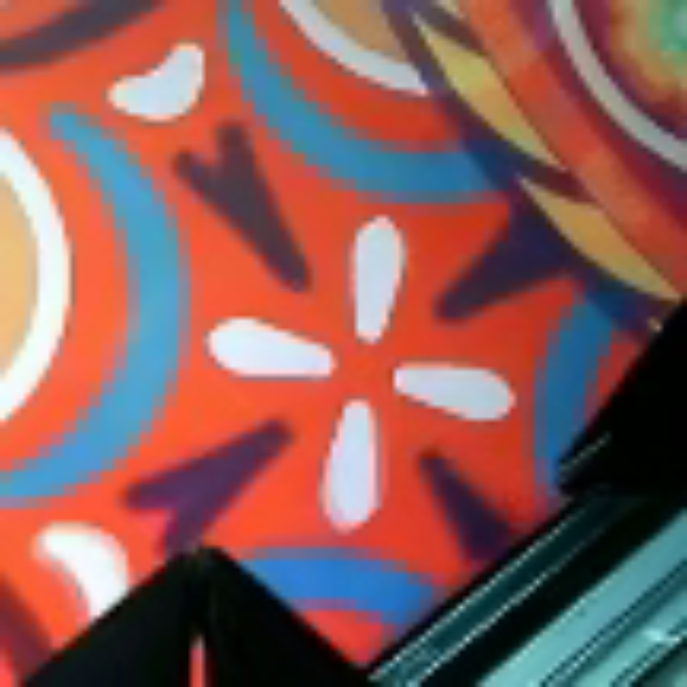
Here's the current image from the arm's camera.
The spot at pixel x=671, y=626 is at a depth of 57.2 centimetres.
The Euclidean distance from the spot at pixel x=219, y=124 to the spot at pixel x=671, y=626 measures 24.5 centimetres.
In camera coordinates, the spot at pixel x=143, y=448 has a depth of 50.9 centimetres.
